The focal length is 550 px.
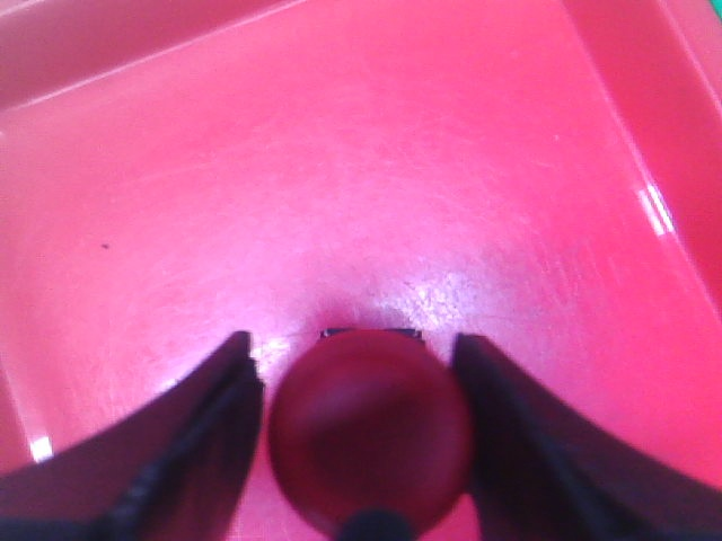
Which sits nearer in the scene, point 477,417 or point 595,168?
point 477,417

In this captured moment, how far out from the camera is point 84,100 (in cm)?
18.9

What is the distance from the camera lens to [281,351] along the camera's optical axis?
17.6 centimetres

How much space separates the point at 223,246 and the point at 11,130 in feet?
0.273

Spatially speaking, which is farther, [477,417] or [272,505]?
[272,505]

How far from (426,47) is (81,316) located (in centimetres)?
14.5

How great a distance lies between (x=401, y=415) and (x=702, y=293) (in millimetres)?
128

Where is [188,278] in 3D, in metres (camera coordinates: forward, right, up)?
(0.179, -0.056, -0.011)

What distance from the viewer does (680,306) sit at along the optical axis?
0.577ft

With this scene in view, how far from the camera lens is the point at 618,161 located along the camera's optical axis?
0.183 metres

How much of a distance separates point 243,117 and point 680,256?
0.492ft

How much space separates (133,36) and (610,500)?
186 millimetres

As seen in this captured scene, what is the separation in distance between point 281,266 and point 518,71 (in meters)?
0.104

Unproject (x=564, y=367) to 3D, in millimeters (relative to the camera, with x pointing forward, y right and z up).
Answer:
(173, 63, -38)

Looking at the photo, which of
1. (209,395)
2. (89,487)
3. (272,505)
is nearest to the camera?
(89,487)

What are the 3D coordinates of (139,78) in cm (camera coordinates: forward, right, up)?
(19.0, -7.6, 5.7)

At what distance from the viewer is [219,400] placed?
0.096 meters

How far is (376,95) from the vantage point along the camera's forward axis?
189 millimetres

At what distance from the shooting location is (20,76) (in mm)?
180

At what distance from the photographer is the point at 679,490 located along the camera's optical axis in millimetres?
66

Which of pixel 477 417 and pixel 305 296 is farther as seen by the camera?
pixel 305 296

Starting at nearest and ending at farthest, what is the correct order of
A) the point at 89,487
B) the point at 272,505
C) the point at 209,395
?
the point at 89,487, the point at 209,395, the point at 272,505

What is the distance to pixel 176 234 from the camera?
182 millimetres
